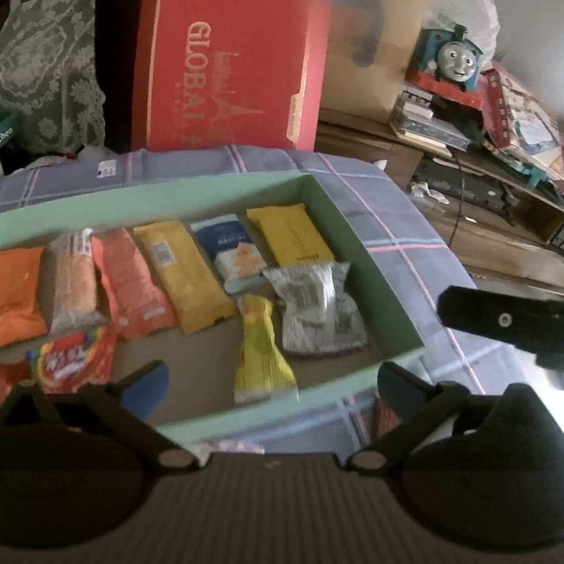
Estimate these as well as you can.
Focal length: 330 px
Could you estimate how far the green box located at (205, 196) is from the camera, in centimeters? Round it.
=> 35
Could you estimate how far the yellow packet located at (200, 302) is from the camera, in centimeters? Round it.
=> 29
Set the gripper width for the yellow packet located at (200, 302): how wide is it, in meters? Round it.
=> 0.05
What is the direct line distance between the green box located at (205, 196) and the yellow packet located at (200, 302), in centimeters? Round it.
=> 13
